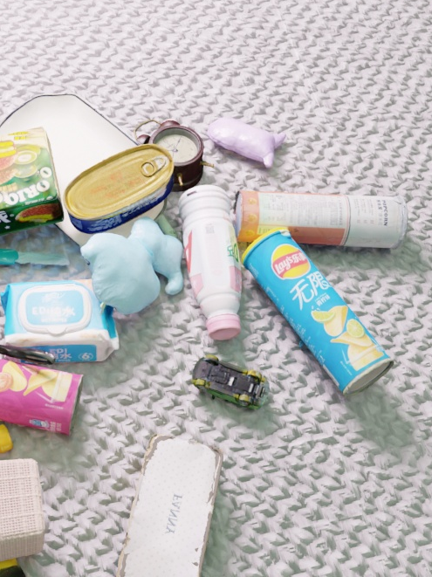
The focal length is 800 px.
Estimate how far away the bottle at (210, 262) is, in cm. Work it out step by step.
Opposite edges: (201, 184), (226, 340)
Real size across the line of sight: about 19.8 cm
Size in pixels = sqrt((226 - 201)^2 + (340 - 184)^2) = 158 px
Distance = focal length * real size / size in pixels = 800 * 19.8 / 158 = 100.3 cm
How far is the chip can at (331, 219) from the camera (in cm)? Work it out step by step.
Opposite edges: (235, 216), (407, 222)
Real size across the line of sight: about 22.4 cm
Size in pixels = sqrt((407 - 235)^2 + (222 - 216)^2) = 172 px
Distance = focal length * real size / size in pixels = 800 * 22.4 / 172 = 104.2 cm
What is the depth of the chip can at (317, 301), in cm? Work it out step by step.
Opposite edges: (254, 239), (372, 384)
Real size across the line of sight: about 22.3 cm
Size in pixels = sqrt((372 - 254)^2 + (384 - 239)^2) = 187 px
Distance = focal length * real size / size in pixels = 800 * 22.3 / 187 = 95.4 cm
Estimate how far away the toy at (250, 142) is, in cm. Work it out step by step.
Opposite edges: (208, 125), (273, 155)
Real size across the line of sight: about 10.1 cm
Size in pixels = sqrt((273 - 208)^2 + (155 - 125)^2) = 72 px
Distance = focal length * real size / size in pixels = 800 * 10.1 / 72 = 112.2 cm
